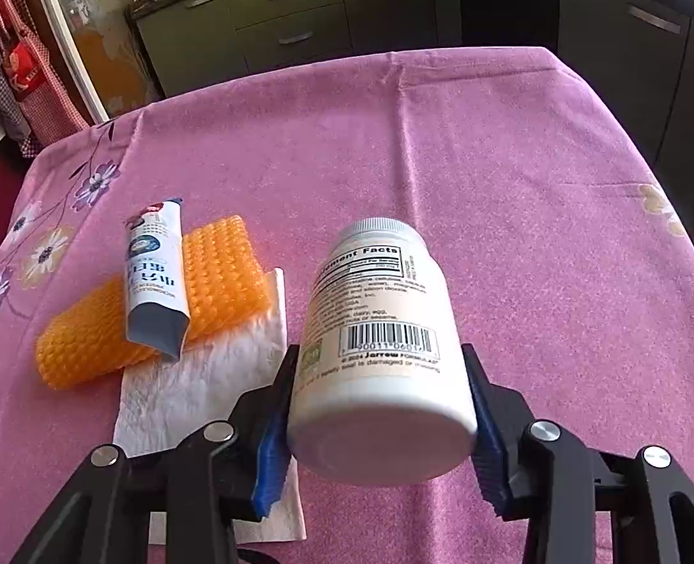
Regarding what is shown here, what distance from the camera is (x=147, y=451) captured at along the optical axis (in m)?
0.149

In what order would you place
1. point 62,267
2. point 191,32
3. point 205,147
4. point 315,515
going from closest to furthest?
point 315,515 → point 62,267 → point 205,147 → point 191,32

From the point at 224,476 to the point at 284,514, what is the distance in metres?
0.071

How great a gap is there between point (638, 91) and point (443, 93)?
63.9 cm

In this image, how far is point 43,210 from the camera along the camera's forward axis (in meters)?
0.328

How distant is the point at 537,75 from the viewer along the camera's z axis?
26.5 centimetres

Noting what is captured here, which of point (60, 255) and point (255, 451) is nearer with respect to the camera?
point (255, 451)

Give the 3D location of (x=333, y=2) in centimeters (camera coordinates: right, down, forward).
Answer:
(-7.7, -115.8, 133.7)

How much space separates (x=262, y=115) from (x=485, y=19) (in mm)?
1180

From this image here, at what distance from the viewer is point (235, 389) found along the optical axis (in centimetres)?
16.3

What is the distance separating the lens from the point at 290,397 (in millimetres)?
96

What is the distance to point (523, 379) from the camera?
142 mm

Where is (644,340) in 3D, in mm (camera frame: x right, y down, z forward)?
(131, 28, 136)

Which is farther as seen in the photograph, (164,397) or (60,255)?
(60,255)

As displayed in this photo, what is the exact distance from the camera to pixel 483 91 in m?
0.272

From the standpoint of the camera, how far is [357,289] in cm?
10.5

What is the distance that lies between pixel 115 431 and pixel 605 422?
8.48 inches

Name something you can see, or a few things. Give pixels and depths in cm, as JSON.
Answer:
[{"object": "white bottle", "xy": [379, 326], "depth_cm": 9.2}]
